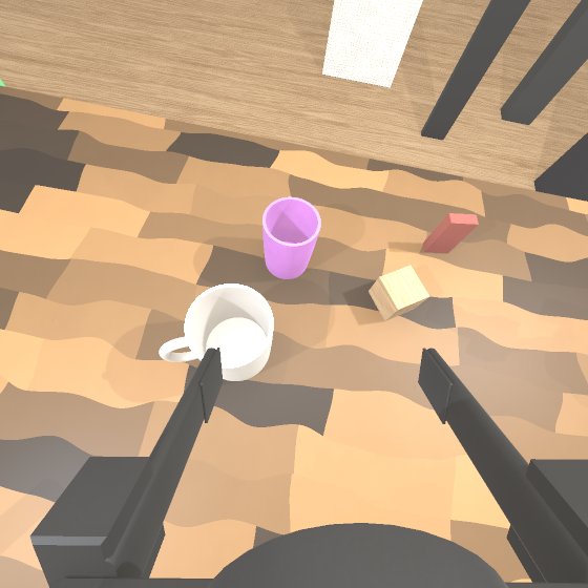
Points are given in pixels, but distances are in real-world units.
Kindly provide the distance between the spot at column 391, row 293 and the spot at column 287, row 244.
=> 14.0cm
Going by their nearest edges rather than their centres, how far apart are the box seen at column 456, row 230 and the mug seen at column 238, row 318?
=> 25.4cm
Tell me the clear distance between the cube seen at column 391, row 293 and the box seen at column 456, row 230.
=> 6.5cm
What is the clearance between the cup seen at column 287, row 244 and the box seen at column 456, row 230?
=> 16.8cm
